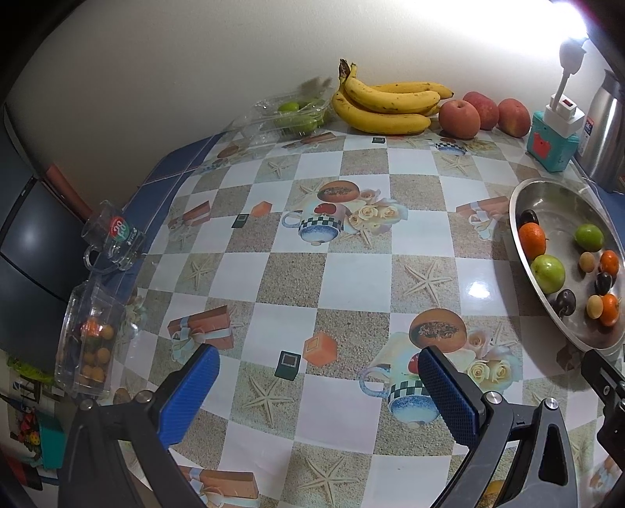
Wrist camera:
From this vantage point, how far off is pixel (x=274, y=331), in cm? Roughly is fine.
22
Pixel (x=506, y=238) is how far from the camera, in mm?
204
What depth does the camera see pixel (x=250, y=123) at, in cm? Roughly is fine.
36
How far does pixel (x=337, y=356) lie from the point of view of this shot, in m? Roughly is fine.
0.20
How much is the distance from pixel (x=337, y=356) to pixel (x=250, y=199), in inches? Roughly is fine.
10
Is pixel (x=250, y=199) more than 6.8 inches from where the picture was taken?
yes
